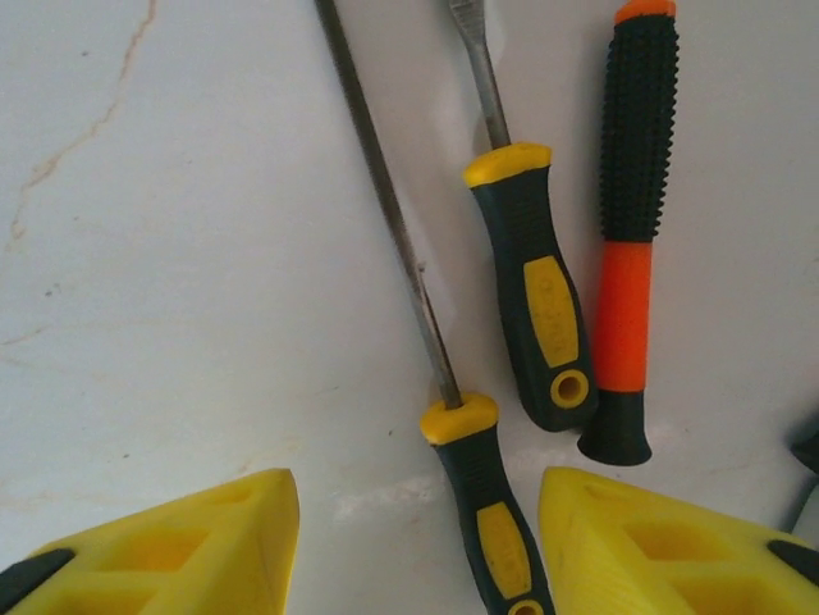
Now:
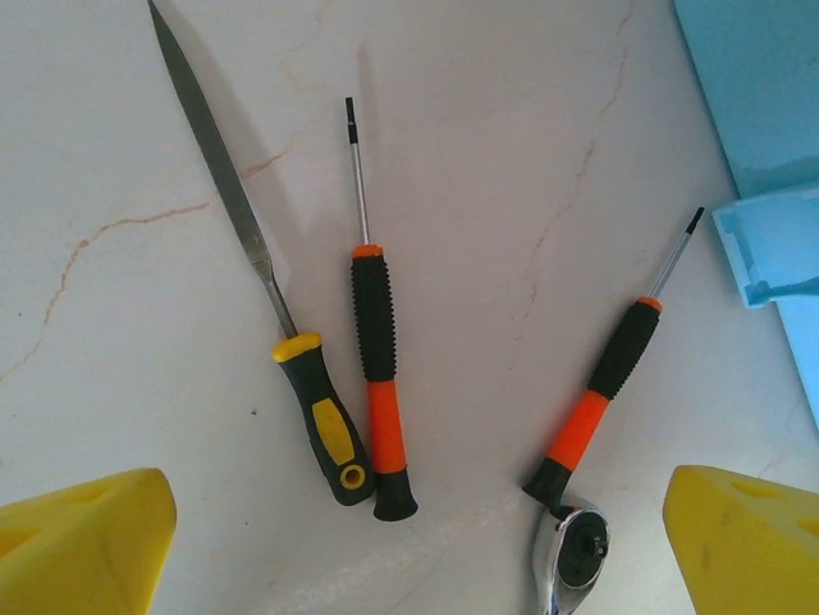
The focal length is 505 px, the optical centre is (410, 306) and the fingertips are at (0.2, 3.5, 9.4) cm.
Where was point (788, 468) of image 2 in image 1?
out of view
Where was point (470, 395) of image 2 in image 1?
[746, 293]
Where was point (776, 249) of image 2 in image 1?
out of view
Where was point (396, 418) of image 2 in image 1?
[643, 307]
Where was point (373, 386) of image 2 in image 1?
[616, 249]
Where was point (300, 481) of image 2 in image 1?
[474, 383]
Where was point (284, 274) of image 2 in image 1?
[499, 40]
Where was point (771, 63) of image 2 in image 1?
out of view
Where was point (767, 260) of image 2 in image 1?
out of view
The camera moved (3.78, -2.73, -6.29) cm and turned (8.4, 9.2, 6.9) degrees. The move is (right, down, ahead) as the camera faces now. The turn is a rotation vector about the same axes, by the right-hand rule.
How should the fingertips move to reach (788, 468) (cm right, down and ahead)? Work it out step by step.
Same point in image 1: out of view, so can't triangulate
Depth ≈ 24.9 cm
Right of the camera ≈ 18.9 cm
Down from the camera ≈ 8.1 cm
Offset = (right, down, depth) − fingertips = (18.9, 8.1, 24.9) − (0.2, 3.5, 9.4) = (18.7, 4.6, 15.5) cm
Would the fingertips close on that exact spot? no
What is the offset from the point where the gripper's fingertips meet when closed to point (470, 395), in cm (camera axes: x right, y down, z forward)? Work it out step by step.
Same point in image 1: (746, 293)
Lens distortion: small
Corrected for the turn = (746, 293) rotated by (-8.4, -9.2, -6.9) degrees = (641, 333)
Shift in x = 641 − 470 = 171 px
Pixels from centre = 641 − 410 = 231 px
Depth = (focal length × move right − pixels from centre × move ahead) / shift = (505 × 3.78 − 231 × (-6.29)) / 171 = (1908.9 − (-1452.99)) / 171 = 3361.89 / 171 = 19.7 cm
Right of the camera = (x − centre x) × depth / focal length = (470 − 410) × 19.7 / 505 = 2.3 cm
Down from the camera = (y − centre y) × depth / focal length = (395 − 306) × 19.7 / 505 = 3.5 cm
Offset = (right, down, depth) − fingertips = (2.3, 3.5, 19.7) − (0.2, 3.5, 9.4) = (2.1, 0.0, 10.3) cm
Would the fingertips close on that exact spot? no
